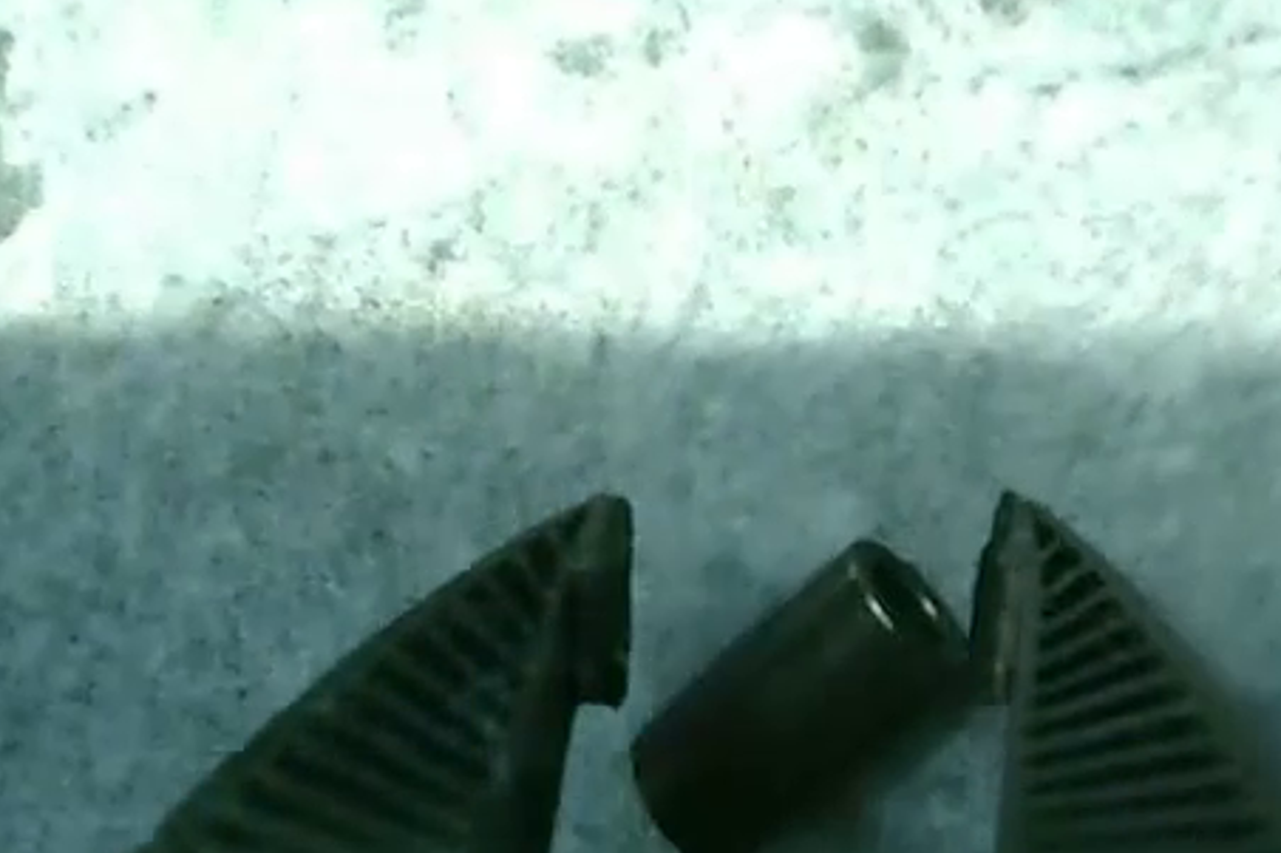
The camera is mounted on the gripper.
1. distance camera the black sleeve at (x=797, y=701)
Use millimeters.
about 126 mm
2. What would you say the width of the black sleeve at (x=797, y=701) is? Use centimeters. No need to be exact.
about 2 cm
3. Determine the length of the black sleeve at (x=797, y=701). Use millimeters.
about 38 mm
